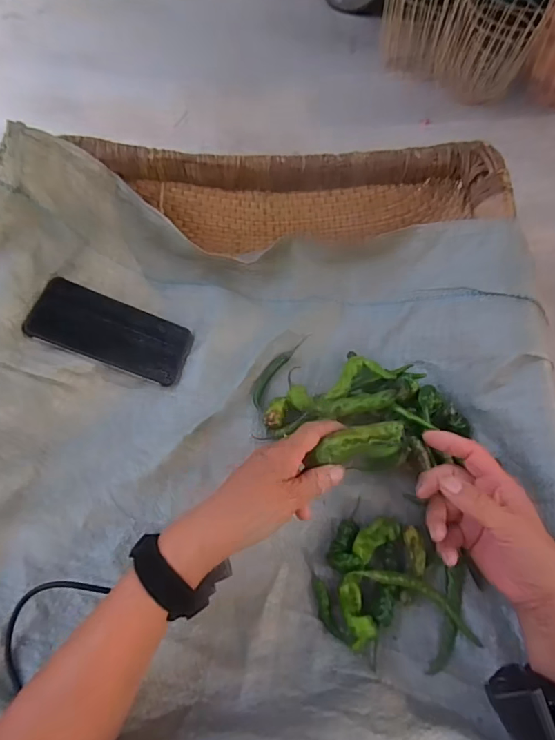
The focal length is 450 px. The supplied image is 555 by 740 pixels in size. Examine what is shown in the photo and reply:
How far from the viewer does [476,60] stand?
1778mm

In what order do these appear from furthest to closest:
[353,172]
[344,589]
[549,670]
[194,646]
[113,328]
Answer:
[113,328] > [353,172] > [344,589] > [194,646] > [549,670]

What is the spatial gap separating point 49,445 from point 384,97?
6.840 ft

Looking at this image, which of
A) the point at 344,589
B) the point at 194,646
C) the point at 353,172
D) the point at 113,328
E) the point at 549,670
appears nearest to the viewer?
the point at 549,670

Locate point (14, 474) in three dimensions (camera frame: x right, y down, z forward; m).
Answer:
(-0.260, 0.104, 0.451)

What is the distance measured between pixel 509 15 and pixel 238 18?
131.9 cm

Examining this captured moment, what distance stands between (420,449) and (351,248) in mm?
266

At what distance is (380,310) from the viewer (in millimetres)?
568

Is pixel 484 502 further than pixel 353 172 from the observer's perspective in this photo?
No

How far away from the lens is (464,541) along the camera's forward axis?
0.398 meters

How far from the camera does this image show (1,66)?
6.486ft

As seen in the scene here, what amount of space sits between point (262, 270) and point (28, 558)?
0.416 metres

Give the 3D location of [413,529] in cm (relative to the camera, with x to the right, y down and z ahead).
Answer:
(12.6, 14.7, 42.0)

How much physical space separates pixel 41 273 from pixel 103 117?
1.651 meters

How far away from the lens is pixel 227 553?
32.5cm

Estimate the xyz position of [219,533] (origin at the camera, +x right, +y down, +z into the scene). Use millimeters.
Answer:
(-42, 117, 326)

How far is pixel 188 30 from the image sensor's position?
224.5 centimetres

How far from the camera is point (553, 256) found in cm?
149.6

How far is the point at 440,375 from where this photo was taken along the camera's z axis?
0.510 meters

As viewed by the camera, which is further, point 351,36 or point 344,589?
point 351,36

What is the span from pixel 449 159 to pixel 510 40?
1.694 meters

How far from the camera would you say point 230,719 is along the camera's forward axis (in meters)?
0.332

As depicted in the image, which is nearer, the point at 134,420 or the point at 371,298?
the point at 134,420
